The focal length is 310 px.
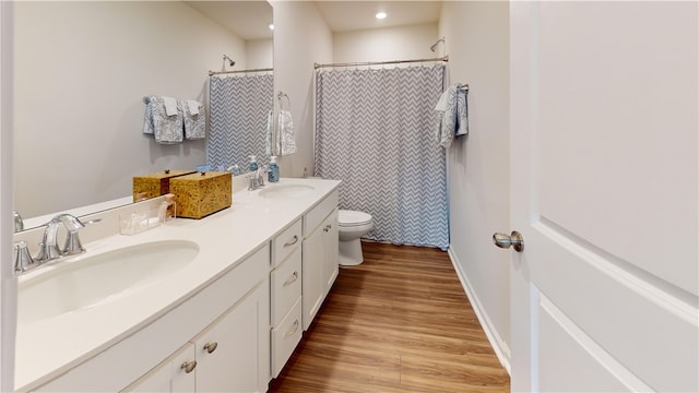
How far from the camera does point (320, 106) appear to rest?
3.36 metres

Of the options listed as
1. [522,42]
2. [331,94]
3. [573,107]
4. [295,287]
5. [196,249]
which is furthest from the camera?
[331,94]

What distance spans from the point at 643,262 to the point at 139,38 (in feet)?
5.18

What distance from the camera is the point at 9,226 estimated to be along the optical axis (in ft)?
0.88

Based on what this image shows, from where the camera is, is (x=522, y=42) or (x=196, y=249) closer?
(x=522, y=42)

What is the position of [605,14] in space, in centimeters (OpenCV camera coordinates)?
(41, -29, 49)

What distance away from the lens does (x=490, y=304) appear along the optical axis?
1748mm

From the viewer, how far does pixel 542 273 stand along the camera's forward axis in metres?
0.70

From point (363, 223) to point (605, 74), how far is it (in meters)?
2.21

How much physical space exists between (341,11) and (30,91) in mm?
3154

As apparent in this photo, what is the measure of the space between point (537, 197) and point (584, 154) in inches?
7.7

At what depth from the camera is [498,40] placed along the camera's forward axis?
155 centimetres

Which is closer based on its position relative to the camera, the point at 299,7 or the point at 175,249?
the point at 175,249

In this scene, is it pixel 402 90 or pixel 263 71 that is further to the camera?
pixel 402 90

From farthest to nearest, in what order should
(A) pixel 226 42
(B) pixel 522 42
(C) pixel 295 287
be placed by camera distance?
(A) pixel 226 42 > (C) pixel 295 287 > (B) pixel 522 42

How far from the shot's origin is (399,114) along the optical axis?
10.6 ft

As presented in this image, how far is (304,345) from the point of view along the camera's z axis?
1691mm

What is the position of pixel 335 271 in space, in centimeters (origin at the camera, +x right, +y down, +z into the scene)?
(-10, 55, 227)

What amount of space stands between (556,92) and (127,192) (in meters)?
1.40

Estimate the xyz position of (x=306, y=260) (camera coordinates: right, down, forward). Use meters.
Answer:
(-0.22, 0.33, 1.60)

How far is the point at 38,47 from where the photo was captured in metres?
0.86

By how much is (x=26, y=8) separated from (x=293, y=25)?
2071 millimetres

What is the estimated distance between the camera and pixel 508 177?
146 centimetres
